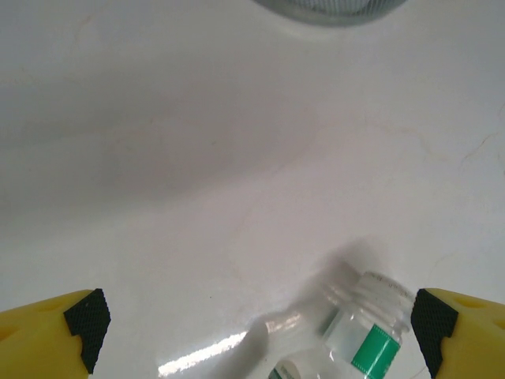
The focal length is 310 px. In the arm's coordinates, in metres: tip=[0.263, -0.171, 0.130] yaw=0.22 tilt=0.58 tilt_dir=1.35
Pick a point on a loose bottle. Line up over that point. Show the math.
Loose bottle: at (347, 314)
Where the gripper would land: (212, 254)
Offset right in the image ≈ 0.084 m
Offset up in the image ≈ -0.039 m
Image right, in the arm's axes = (cos(yaw), sin(yaw)) = (cos(0.22), sin(0.22)) = (0.976, 0.218)
Image up, in the arm's axes = (-sin(yaw), cos(yaw)) = (-0.218, 0.976)
Move = offset right * image right + offset up * image up = 0.084 * (0.976, 0.218) + (-0.039) * (-0.218, 0.976) = (0.090, -0.020) m
New position = tip + move = (0.263, -0.171) + (0.090, -0.020) = (0.353, -0.191) m
Length of the move = sqrt(0.090^2 + (-0.020)^2) = 0.092 m
Lined up before the move (within 0.02 m)? 0.092 >= 0.02, so no
